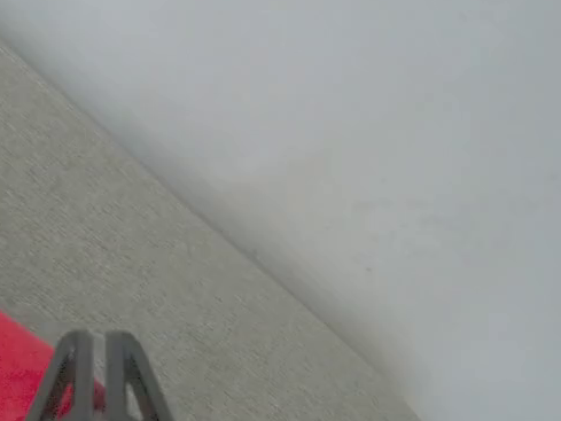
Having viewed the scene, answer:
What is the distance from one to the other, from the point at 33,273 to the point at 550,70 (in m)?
0.230

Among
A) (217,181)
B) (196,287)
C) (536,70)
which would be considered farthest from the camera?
(217,181)

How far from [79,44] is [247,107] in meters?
0.105

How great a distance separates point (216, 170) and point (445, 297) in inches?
6.51

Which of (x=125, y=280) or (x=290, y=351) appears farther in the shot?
(x=290, y=351)

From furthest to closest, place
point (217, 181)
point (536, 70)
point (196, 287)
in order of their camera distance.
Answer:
point (217, 181)
point (196, 287)
point (536, 70)

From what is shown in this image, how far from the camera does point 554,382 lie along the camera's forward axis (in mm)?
429

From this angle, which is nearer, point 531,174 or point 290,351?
point 531,174

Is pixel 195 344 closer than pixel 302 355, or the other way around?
pixel 195 344

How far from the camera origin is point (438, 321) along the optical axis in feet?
1.383

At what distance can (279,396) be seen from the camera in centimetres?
33.7

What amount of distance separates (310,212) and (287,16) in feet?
0.443

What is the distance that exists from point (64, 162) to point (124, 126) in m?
0.089

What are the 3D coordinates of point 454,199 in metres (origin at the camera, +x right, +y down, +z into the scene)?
(0.086, -0.004, 0.335)

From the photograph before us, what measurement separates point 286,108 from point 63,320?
0.162m

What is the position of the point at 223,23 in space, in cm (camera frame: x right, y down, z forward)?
(-2.9, -9.1, 29.2)

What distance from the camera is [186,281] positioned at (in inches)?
12.51

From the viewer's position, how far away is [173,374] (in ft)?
0.935

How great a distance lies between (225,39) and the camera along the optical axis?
0.980ft

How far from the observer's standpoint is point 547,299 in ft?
1.218

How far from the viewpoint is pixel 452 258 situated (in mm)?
371

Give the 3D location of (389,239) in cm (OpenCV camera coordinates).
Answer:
(6.2, 1.8, 37.6)

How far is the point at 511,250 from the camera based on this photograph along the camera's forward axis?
352 millimetres
